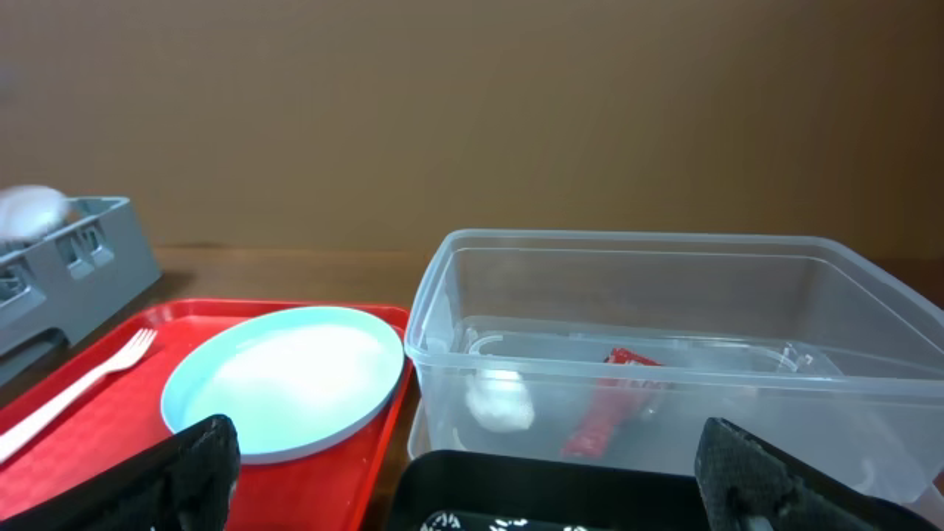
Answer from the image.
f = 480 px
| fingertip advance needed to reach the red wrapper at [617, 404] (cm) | 13.4 |
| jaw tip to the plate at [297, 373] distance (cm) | 34.1 |
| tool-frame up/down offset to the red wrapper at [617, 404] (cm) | down 10.7 |
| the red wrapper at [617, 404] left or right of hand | right |
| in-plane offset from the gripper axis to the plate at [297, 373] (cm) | left 14.4 and down 17.9 |
